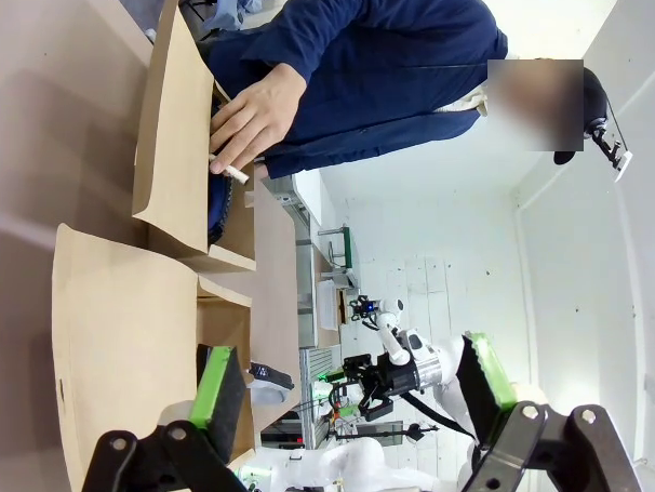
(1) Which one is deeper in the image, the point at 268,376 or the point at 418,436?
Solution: the point at 418,436
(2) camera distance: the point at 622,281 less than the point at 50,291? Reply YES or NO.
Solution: NO
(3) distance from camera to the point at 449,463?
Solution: 330 centimeters
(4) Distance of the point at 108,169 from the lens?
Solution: 39 centimeters
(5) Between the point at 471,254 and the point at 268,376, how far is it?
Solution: 371 centimeters
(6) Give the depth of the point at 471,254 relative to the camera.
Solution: 398 centimeters
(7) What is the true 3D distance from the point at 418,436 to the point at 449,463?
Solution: 171 centimeters
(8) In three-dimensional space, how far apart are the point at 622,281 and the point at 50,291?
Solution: 321 centimeters
